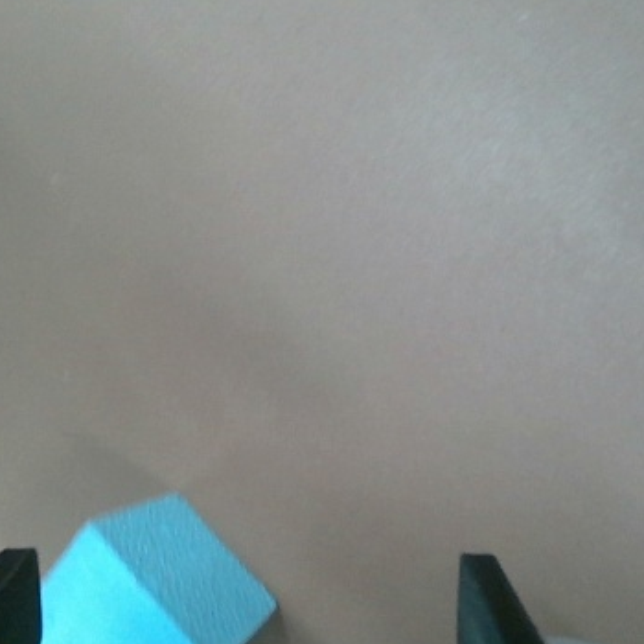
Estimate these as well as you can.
What's the sideways correction so the jaws line up with the blue block? (Unit: meters) Answer in JSON. Count right as positive.
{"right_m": -0.037}
What's the approach distance from the fingertips to the blue block? (Unit: meters) Answer in JSON.
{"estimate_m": 0.055}
